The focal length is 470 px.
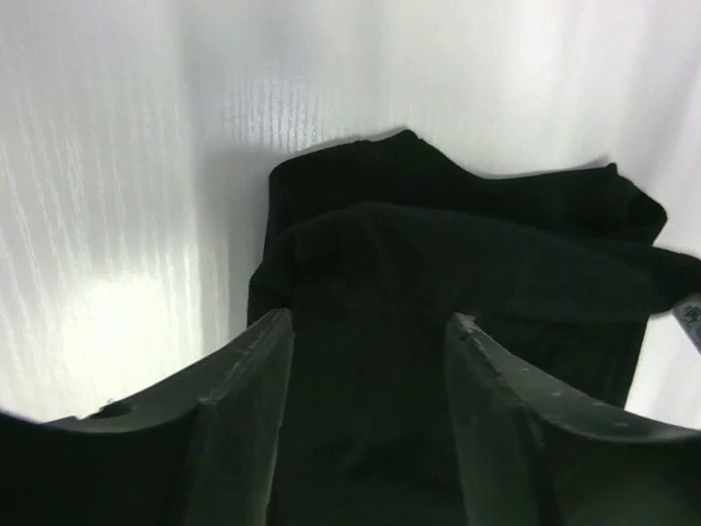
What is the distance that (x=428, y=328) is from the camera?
23.4 centimetres

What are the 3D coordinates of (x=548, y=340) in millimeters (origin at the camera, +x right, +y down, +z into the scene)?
(119, 46, 279)

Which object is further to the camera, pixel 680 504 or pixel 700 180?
pixel 700 180

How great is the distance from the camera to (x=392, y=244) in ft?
0.681

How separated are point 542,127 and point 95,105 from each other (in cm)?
20.3

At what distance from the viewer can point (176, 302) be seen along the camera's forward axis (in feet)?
0.597

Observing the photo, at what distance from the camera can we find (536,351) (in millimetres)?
279

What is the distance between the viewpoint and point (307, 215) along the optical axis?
189mm

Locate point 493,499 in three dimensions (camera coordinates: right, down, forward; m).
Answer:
(0.028, 0.046, 0.090)

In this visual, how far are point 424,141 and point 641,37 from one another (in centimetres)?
15.2

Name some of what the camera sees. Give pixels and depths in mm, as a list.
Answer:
- black t-shirt (461, 252): 223 mm

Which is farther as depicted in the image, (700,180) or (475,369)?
(700,180)

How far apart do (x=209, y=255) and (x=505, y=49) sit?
0.158 meters

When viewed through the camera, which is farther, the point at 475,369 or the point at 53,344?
the point at 53,344

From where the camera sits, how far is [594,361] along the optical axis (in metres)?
0.307

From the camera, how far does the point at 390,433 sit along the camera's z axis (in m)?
0.246

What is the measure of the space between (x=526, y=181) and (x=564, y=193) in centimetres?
3.2

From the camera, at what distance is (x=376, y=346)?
225mm
